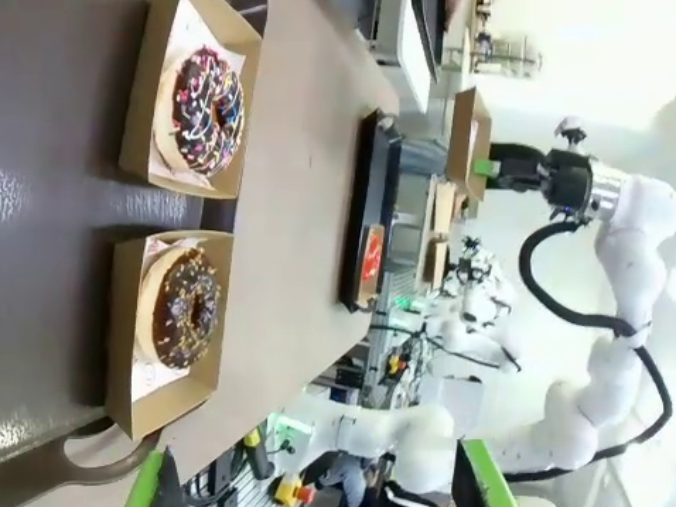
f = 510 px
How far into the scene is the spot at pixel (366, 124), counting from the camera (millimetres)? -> 916 millimetres
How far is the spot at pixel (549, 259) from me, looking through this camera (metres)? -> 4.448 metres
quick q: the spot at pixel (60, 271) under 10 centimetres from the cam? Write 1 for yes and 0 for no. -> 0
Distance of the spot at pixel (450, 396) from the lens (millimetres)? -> 2473 millimetres
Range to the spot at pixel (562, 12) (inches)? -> 159.4 inches
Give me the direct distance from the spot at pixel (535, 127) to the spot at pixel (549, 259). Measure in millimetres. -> 1226 millimetres
